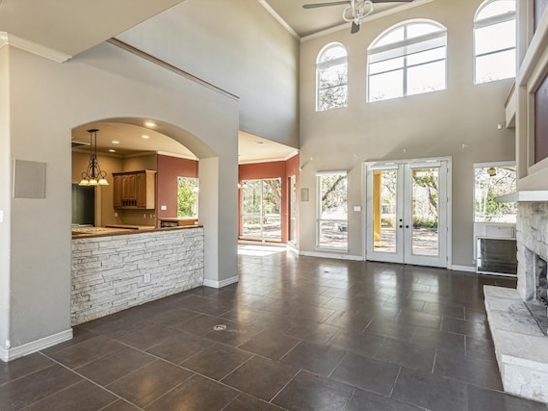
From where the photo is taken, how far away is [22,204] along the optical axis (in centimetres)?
296

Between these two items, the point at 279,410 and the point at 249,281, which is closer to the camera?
the point at 279,410

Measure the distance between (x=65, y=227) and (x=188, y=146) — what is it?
2.30 metres

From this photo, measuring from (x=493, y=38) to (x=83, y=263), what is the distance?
8248 millimetres

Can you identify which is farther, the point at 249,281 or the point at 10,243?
the point at 249,281

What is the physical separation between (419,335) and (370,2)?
15.2ft

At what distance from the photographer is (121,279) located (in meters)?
4.13

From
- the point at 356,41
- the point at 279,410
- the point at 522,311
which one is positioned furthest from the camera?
the point at 356,41

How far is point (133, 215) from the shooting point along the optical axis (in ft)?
30.0

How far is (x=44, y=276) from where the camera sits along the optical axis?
310 centimetres

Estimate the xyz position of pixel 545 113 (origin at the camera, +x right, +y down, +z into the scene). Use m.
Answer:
(2.71, -0.92, 2.90)

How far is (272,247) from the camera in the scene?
9832 mm

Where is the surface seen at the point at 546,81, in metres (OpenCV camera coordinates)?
(2.67, -1.22, 2.85)

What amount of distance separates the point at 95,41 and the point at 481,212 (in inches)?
272

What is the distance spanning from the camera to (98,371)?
8.69ft

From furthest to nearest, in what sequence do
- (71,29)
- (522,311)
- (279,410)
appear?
(522,311), (71,29), (279,410)

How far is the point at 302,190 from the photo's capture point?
8347mm

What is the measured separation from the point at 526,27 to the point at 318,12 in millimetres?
4918

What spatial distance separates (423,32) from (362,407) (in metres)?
7.68

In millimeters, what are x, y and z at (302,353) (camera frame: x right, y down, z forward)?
(281, 1419, 2883)

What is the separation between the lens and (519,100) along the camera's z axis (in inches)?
144

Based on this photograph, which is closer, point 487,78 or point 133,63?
point 133,63

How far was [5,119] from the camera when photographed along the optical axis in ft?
9.57
